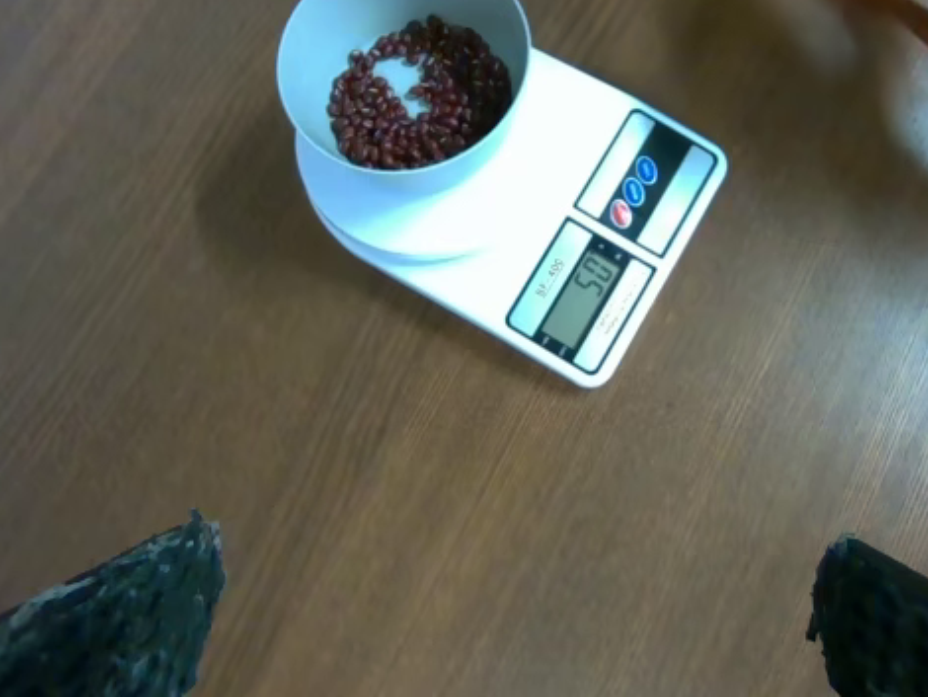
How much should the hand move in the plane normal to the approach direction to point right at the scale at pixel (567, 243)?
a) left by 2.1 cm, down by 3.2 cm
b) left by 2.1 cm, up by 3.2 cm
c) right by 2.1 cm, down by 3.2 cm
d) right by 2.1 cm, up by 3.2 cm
c

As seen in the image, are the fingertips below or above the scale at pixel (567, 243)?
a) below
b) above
a

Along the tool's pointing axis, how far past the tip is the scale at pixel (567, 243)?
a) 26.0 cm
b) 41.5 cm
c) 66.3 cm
a

